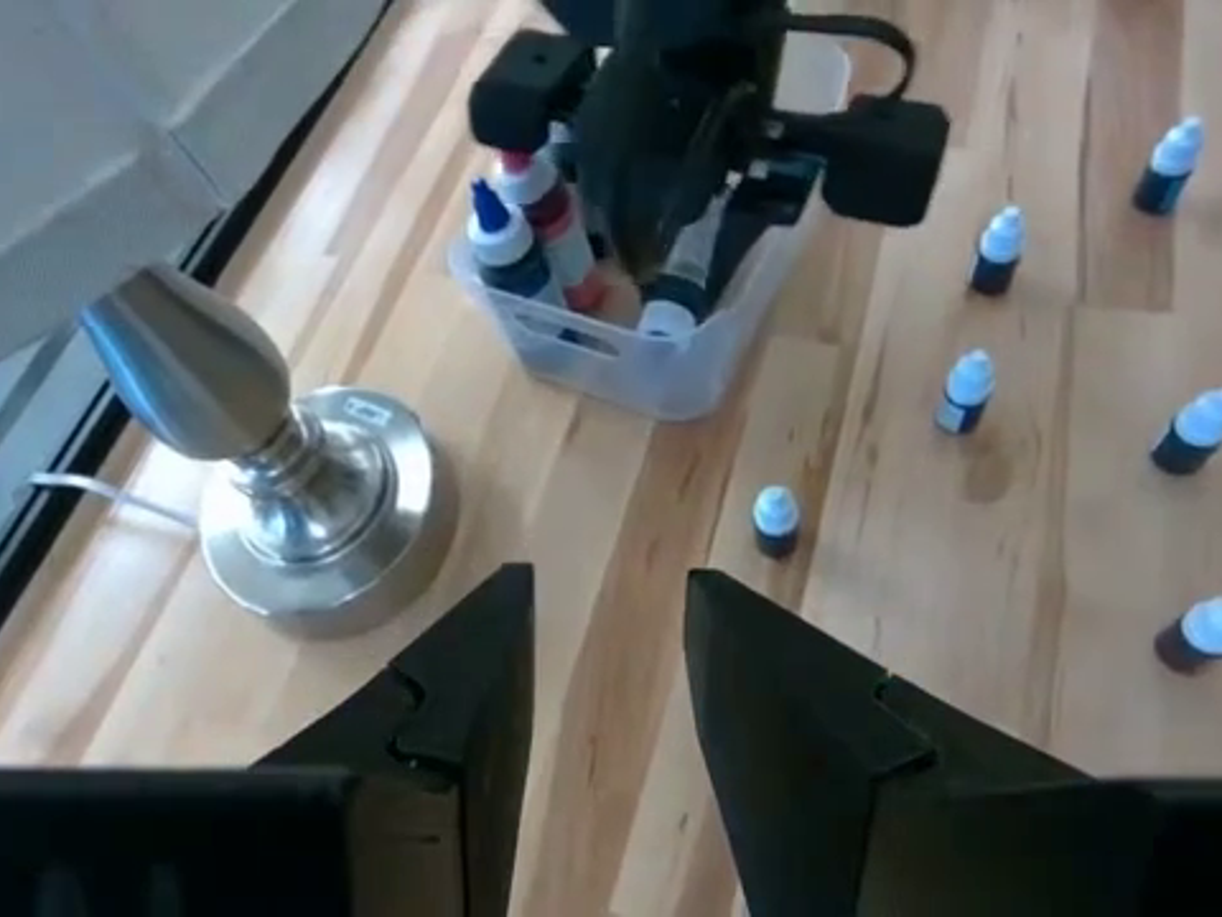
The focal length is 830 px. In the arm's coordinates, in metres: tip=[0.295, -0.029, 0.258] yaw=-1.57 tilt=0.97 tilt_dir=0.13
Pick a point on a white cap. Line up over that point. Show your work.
White cap: pixel (1218, 622)
Spot straight below the gripper: (702, 889)
Offset right in the picture ≈ 0.190 m
Offset up in the picture ≈ 0.072 m
Picture right, in the arm's axes = (cos(yaw), sin(yaw)) = (cos(-1.57), sin(-1.57)) = (0.001, -1.000)
Picture up, in the arm's axes = (-sin(yaw), cos(yaw)) = (1.000, 0.001)
Move = offset right × picture right + offset up × picture up = 0.190 × (0.001, -1.000) + 0.072 × (1.000, 0.001) = (0.072, -0.190) m
New position = tip + move = (0.295, -0.029) + (0.072, -0.190) = (0.367, -0.219) m
Length of the move = √(0.072² + (-0.190)²) = 0.203 m
Lined up to begin with (within 0.02 m)? 0.203 ≥ 0.02, so no
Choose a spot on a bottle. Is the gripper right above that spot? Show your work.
Bottle: pixel (1172, 161)
Spot straight below the gripper: (702, 889)
Offset right in the picture ≈ 0.259 m
Offset up in the picture ≈ 0.298 m
Picture right, in the arm's axes = (cos(yaw), sin(yaw)) = (cos(-1.57), sin(-1.57)) = (0.001, -1.000)
Picture up, in the arm's axes = (-sin(yaw), cos(yaw)) = (1.000, 0.001)
Move = offset right × picture right + offset up × picture up = 0.259 × (0.001, -1.000) + 0.298 × (1.000, 0.001) = (0.298, -0.259) m
New position = tip + move = (0.295, -0.029) + (0.298, -0.259) = (0.593, -0.288) m
Length of the move = √(0.298² + (-0.259)²) = 0.395 m
Lined up (within 0.02 m)? 0.395 ≥ 0.02, so no
